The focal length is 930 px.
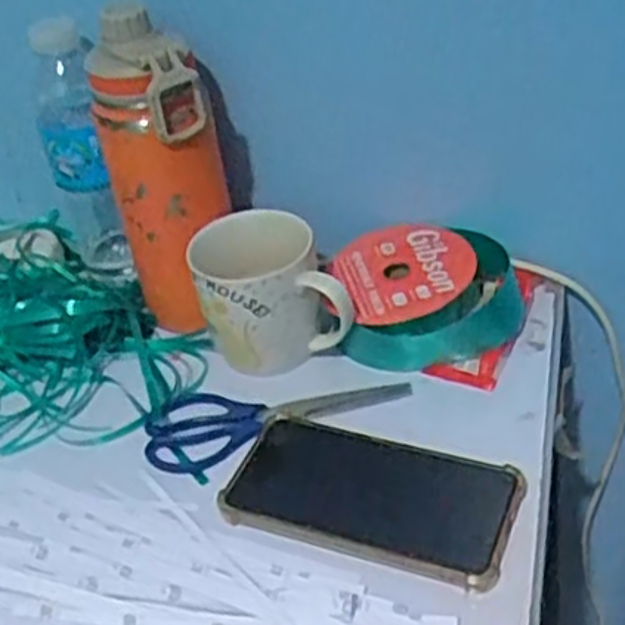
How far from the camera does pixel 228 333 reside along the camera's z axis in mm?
642

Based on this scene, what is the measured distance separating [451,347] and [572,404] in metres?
0.20

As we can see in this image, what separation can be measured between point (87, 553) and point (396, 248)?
0.954ft

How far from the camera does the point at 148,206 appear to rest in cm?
64.3

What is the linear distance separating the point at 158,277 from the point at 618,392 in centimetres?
38.1

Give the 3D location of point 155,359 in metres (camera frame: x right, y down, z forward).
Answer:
(-0.112, 0.034, 0.686)

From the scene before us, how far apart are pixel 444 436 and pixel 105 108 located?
0.999 ft

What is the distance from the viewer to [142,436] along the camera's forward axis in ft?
2.05

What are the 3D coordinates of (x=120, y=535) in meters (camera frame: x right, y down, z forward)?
(-0.111, 0.129, 0.562)

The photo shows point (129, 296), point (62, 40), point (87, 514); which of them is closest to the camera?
point (87, 514)

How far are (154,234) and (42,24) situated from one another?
0.16 meters

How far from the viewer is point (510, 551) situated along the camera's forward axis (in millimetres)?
507

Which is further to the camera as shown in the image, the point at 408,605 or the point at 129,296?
the point at 129,296

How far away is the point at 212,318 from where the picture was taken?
0.64m

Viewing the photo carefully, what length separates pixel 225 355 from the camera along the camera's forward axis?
0.67 meters

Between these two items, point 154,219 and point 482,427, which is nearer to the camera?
point 482,427

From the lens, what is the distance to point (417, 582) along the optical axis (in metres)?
0.51

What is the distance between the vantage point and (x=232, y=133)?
2.261ft

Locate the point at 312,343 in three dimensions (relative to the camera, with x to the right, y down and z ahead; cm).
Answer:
(0.0, 2.1, 64.1)

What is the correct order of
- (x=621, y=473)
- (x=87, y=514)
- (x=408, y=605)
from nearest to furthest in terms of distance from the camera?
(x=408, y=605), (x=87, y=514), (x=621, y=473)

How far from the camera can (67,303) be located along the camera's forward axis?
2.289 feet

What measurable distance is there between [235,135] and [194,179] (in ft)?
0.25
